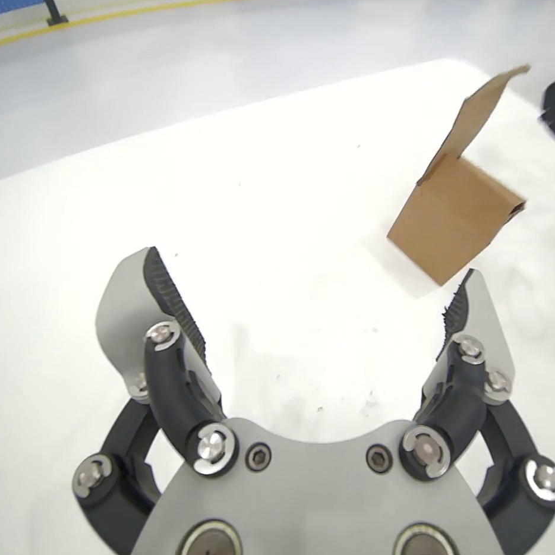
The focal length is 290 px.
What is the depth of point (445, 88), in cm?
52.2
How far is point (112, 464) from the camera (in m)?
0.066
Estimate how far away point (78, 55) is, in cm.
146.8
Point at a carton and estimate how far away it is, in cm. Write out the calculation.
Position in the image: (457, 223)
Endpoints: (439, 149), (525, 199)
Span in the image = sqrt((525 - 439)^2 + (199 - 149)^2) = 99 px
True span: about 7.9 cm
Depth = focal length * true span / span in the image = 290 * 7.9 / 99 = 23.1 cm
